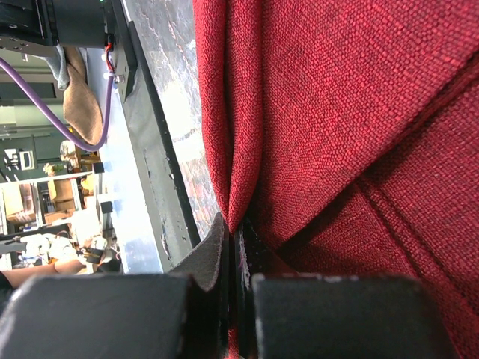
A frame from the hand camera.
Centering the tool tip on the cloth at <340, 105> calls for a sideways translation of 0.03 m right.
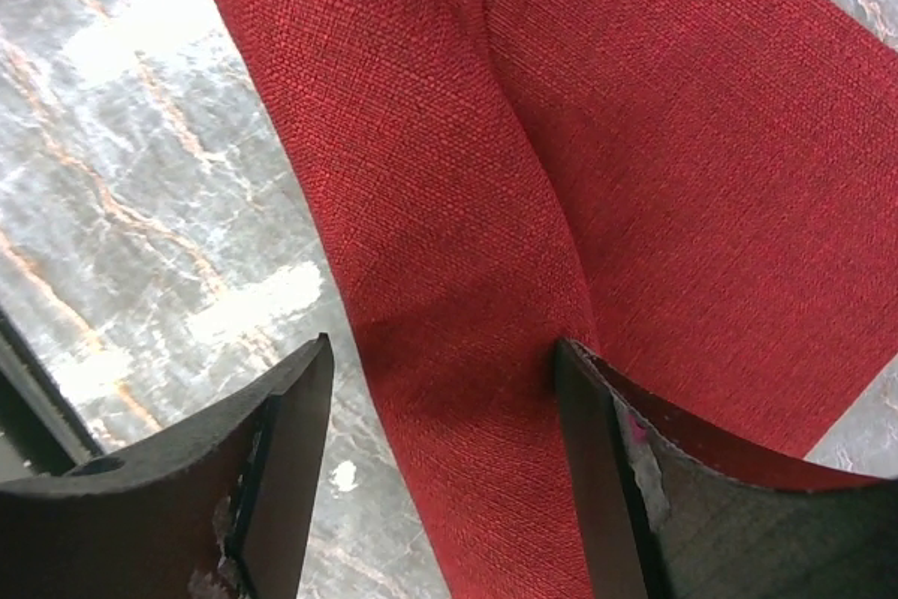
Centering the tool tip on the cloth at <599, 129> calls for a sideways translation of 0.04 m right.
